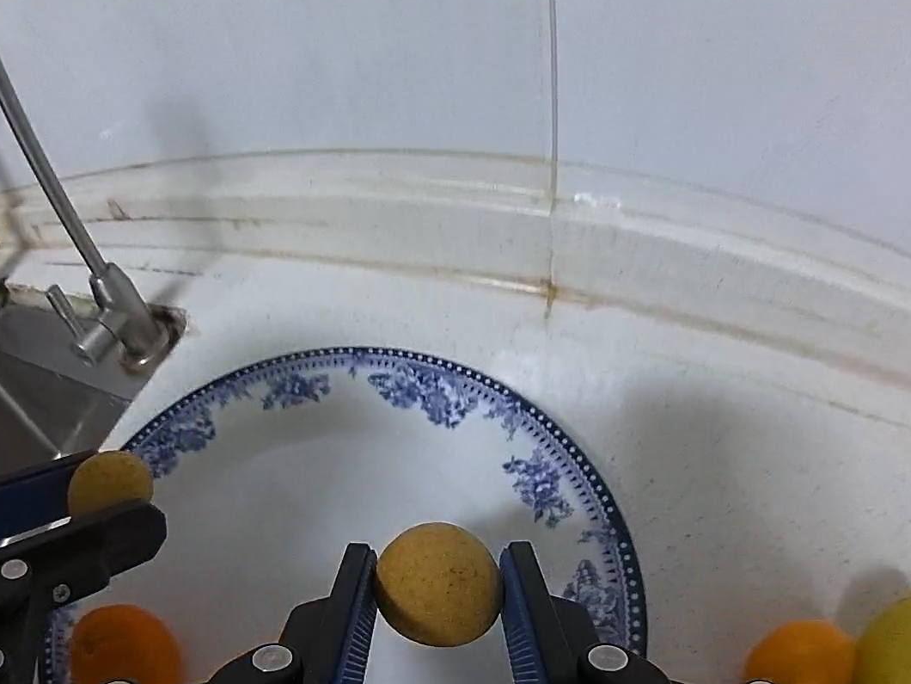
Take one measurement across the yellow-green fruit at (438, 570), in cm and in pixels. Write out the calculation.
True size ≈ 2.7 cm
Edges: (438, 522), (438, 646)
Size in pixels = 646 − 522 = 124 px
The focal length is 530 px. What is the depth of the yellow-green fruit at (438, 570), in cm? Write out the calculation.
Depth = focal length × true size ÷ size in pixels = 530 × 2.7 ÷ 124 = 11.5 cm
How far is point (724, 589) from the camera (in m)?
0.154
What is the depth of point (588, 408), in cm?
20.6
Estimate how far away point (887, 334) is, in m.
0.178
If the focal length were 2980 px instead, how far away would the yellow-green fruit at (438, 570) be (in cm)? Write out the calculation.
Depth = focal length × true size ÷ size in pixels = 2980 × 2.7 ÷ 124 = 64.9 cm
